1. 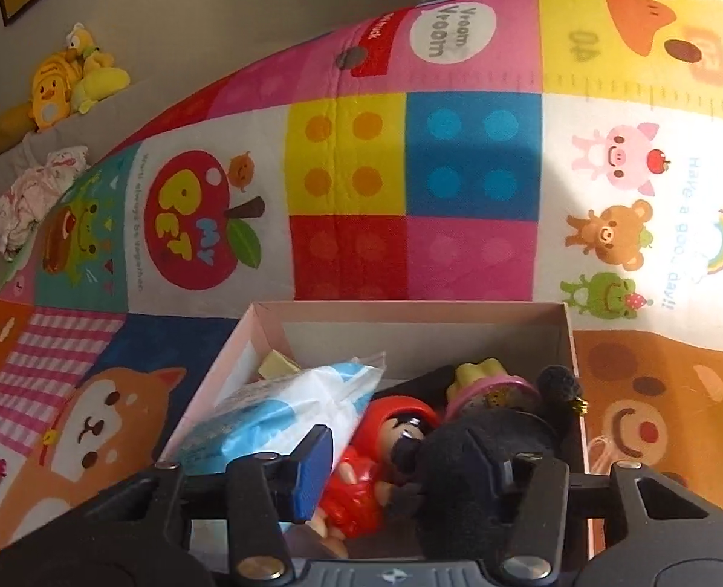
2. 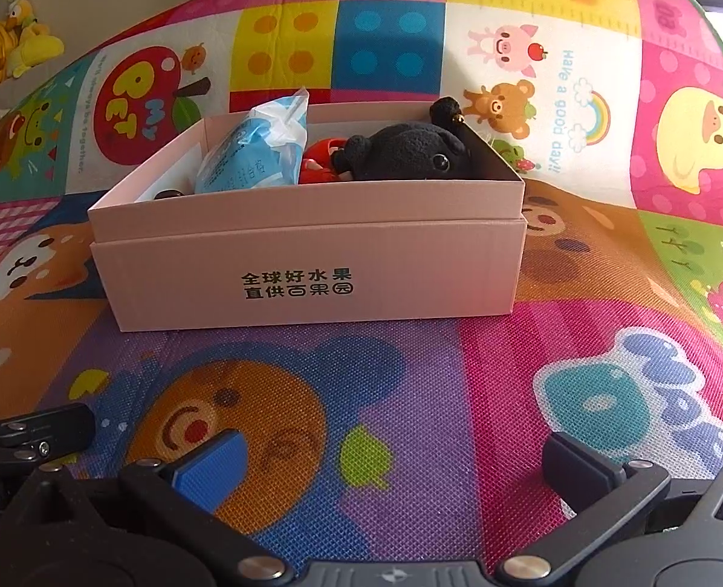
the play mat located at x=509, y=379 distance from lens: 17.8 cm
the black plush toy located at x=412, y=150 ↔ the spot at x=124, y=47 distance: 41.2 cm
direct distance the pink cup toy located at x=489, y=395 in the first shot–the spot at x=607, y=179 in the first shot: 19.6 cm
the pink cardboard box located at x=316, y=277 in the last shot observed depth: 19.8 cm
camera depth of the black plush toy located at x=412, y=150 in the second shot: 22.5 cm
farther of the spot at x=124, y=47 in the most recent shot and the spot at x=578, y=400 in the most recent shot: the spot at x=124, y=47 in the most recent shot
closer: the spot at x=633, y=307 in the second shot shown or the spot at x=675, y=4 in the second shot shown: the spot at x=633, y=307 in the second shot shown
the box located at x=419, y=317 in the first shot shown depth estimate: 26.6 cm
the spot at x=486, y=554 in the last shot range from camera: 11.7 cm
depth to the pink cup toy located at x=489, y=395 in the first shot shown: 20.3 cm
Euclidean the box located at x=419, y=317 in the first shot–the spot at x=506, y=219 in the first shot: 11.6 cm
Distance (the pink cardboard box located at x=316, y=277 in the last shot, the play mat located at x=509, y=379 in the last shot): 9.4 cm
